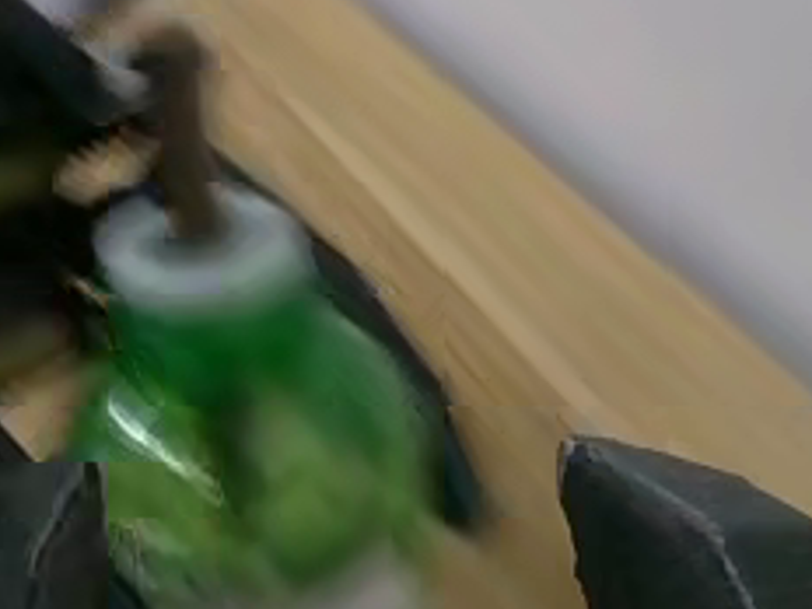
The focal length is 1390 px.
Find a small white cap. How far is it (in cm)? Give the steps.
Location: (264, 260)
Edge pixels: (103, 268), (307, 236)
Size in pixels = √((307 - 103)² + (268 - 236)²) = 206 px
Real size ≈ 2.4 cm
Distance = focal length × real size / size in pixels = 1390 × 2.4 / 206 = 16.2 cm
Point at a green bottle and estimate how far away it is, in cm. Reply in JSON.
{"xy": [257, 435], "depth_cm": 15.7}
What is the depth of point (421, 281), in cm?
42.1
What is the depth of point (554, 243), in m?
0.421
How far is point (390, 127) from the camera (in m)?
0.491
